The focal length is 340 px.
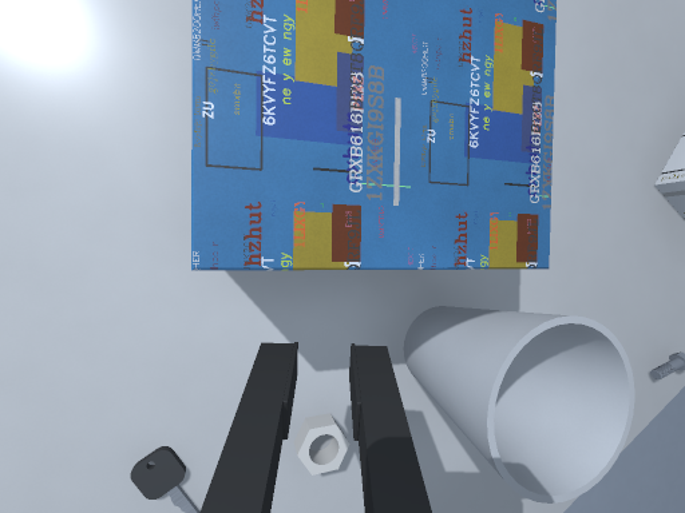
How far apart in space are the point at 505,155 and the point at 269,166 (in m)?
0.087

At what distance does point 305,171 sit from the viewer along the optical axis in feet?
0.353

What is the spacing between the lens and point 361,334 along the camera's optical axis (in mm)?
208

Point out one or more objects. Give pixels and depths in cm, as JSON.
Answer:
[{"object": "key", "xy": [162, 477], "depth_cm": 17.6}, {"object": "box", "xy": [372, 134], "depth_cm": 11.4}, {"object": "nut", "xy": [323, 456], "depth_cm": 19.7}, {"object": "bolt", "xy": [669, 366], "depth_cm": 27.1}, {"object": "cup", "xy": [539, 396], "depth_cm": 18.0}]

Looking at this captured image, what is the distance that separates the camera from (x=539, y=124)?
132 mm

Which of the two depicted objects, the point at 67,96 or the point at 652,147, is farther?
the point at 652,147

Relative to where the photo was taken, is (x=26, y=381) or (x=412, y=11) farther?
(x=26, y=381)

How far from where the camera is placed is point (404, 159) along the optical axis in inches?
4.61

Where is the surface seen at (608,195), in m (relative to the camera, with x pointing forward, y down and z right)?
(0.260, -0.046, 0.200)

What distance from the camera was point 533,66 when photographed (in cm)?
13.1

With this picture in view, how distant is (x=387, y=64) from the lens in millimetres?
114

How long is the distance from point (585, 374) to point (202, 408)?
0.628 ft

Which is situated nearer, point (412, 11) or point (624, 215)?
point (412, 11)

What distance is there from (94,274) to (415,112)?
0.165 meters

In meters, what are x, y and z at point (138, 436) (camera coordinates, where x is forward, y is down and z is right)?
(0.176, 0.092, -0.104)

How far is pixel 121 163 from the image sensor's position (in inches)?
6.70

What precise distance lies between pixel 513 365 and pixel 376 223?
141 millimetres

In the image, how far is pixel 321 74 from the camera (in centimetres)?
10.8
